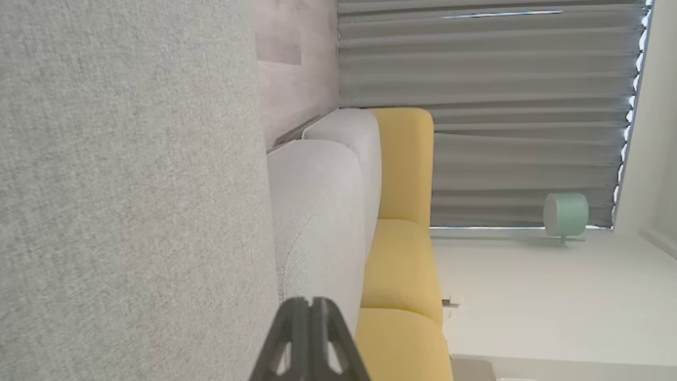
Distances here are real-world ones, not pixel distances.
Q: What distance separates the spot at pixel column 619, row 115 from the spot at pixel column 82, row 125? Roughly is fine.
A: 399 cm
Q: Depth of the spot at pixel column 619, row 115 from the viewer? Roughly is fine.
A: 356 cm
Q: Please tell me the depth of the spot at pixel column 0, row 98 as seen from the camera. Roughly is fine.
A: 14 cm
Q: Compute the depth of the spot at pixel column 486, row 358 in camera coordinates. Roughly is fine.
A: 197 cm
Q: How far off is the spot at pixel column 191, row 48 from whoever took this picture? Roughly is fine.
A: 27 cm
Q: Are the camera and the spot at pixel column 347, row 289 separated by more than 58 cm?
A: yep
